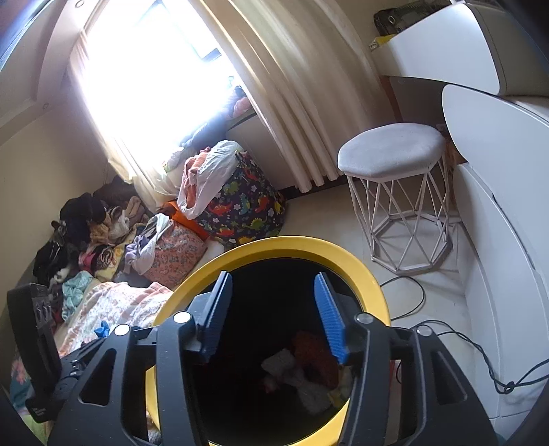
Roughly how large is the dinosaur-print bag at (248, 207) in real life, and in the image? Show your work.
True size ≈ 50.2 cm
Opposite edges: (225, 246), (266, 178)
Size in pixels = √((266 - 225)² + (246 - 178)²) = 79 px
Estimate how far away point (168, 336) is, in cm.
6.5
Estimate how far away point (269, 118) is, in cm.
100.1
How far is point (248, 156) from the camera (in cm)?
120.6
